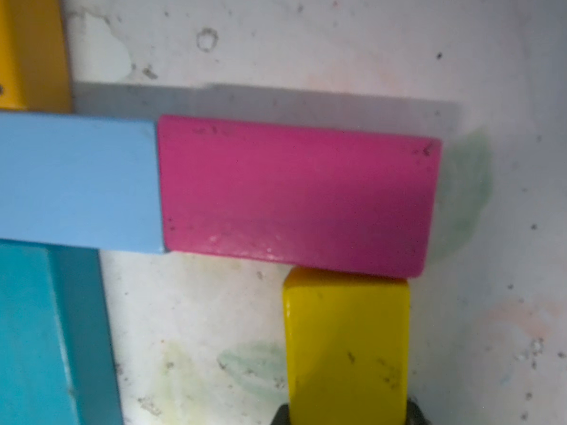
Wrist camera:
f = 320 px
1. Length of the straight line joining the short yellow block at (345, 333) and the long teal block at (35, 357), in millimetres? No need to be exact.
Around 86mm, point to point.
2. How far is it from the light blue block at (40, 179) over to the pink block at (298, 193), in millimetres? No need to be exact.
They're about 60mm apart.
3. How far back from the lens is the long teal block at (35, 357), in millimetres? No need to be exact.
Close to 99mm.
